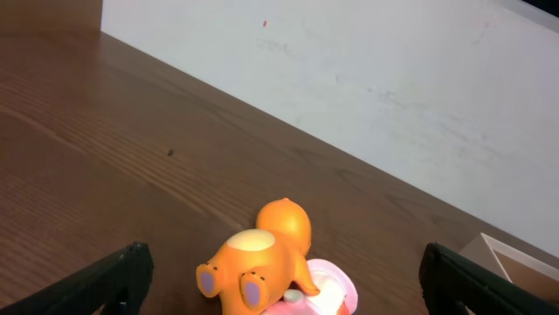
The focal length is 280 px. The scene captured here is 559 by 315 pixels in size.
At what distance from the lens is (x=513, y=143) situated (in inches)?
21.20

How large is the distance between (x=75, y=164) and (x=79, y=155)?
1.6cm

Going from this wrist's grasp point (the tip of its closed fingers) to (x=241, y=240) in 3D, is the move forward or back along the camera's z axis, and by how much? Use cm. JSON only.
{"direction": "forward", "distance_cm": 13.4}

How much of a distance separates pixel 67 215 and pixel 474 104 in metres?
0.637

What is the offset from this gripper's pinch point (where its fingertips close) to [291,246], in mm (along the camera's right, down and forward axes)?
(9, 45, 158)

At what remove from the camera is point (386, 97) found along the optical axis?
0.556 m

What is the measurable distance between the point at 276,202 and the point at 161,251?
12.2cm

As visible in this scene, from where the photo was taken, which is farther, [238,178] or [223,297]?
[238,178]

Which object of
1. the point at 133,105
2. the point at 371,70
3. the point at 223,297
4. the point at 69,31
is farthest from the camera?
the point at 69,31

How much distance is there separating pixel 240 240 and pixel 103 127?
0.281 metres

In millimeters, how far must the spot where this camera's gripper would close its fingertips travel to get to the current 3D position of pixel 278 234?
164

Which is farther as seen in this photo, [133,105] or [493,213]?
[493,213]

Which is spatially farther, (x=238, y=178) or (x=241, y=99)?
(x=241, y=99)

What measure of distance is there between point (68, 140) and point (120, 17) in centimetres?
41.6

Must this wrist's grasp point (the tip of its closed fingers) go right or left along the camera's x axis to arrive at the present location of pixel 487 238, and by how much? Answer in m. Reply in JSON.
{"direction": "right", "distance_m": 0.236}

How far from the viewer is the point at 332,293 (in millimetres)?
239

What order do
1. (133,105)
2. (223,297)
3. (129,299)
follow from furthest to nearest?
(133,105), (223,297), (129,299)

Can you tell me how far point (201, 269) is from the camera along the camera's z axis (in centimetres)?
21.7

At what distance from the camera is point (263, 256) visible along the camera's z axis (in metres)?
0.217

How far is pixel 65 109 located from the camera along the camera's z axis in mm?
383

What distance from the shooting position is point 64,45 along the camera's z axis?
0.528 meters

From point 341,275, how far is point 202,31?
54.3 centimetres

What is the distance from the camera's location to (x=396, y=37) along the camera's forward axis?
0.506 m

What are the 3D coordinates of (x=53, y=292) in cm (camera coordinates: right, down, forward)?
(-5.2, 3.0, 6.3)

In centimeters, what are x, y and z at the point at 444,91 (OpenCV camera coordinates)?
(30.4, -12.5, 52.7)

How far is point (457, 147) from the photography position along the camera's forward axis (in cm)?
56.7

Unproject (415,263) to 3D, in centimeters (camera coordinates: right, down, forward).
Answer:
(19.3, 15.2, 40.7)
